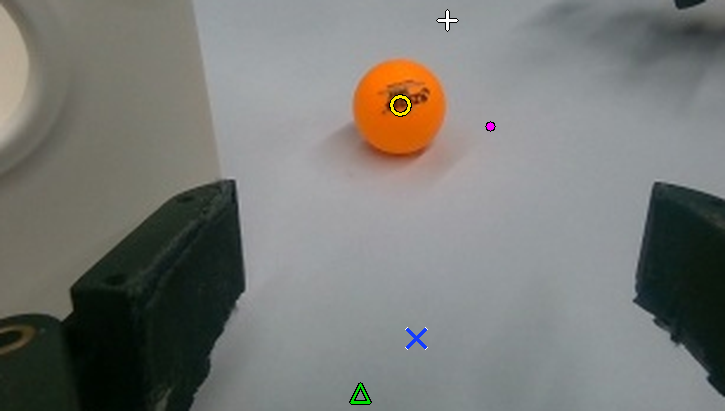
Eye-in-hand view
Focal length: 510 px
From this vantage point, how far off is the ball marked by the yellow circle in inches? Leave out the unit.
8.1

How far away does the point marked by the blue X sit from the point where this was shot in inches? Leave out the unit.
6.1

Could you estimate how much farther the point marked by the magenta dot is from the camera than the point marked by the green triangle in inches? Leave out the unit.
4.2

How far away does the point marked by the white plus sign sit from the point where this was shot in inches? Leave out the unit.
14.2

